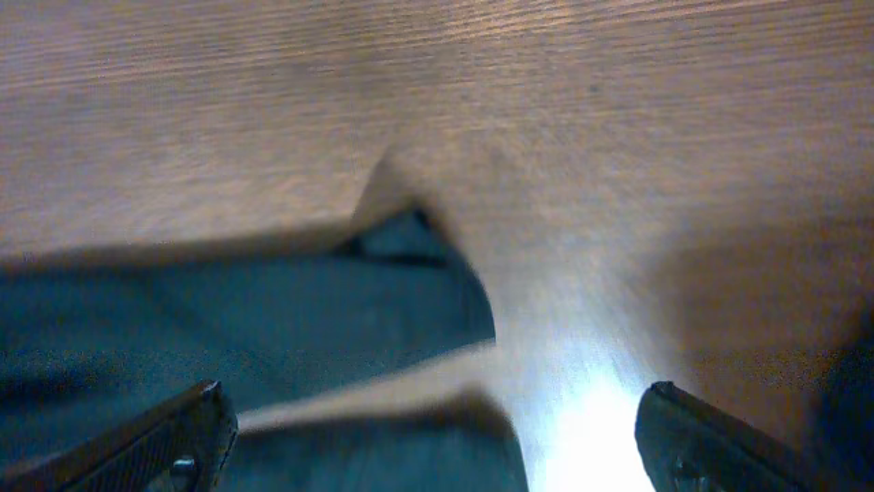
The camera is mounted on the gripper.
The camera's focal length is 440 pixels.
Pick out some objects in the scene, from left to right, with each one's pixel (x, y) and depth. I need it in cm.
1. dark teal cloth: [85, 353]; 20.6 cm
2. dark teal cloth: [369, 455]; 20.9 cm

